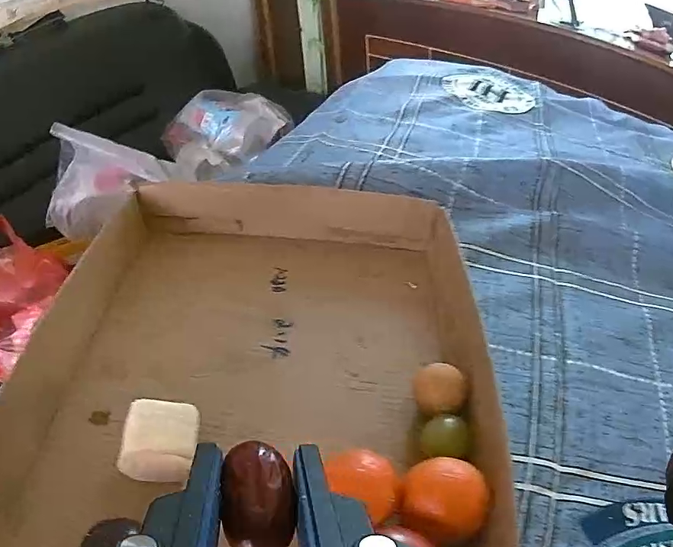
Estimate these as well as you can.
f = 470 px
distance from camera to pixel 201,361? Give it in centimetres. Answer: 22.3
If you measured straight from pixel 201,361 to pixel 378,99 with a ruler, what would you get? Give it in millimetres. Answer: 403
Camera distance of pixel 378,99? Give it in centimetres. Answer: 52.0
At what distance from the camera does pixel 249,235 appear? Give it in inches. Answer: 12.1
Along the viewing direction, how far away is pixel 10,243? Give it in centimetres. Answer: 61.2
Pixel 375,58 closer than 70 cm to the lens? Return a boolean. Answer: False
